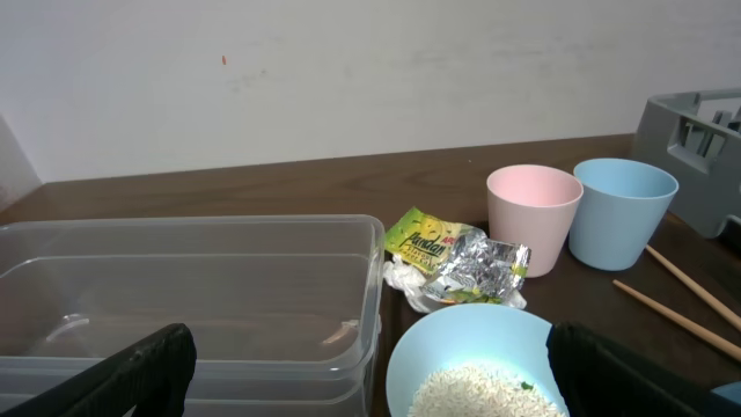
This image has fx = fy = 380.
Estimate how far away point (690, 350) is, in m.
0.261
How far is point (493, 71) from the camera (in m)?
0.559
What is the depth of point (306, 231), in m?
0.279
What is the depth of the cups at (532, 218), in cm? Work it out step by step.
Real size ~ 6.9 cm
Endpoints: (488, 202), (568, 232)
Size in pixels = sqrt((568 - 488)**2 + (232 - 202)**2) = 85 px
Distance = focal length * real size / size in pixels = 380 * 6.9 / 85 = 30.8 cm
